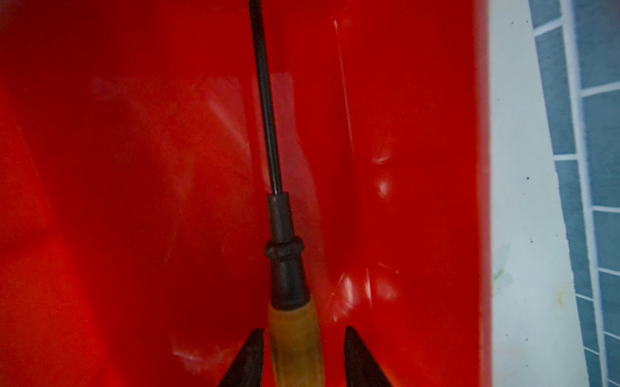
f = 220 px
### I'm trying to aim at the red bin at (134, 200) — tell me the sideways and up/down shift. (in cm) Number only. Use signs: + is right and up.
-6.2, 5.3

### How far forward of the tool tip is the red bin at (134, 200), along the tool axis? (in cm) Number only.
1.2

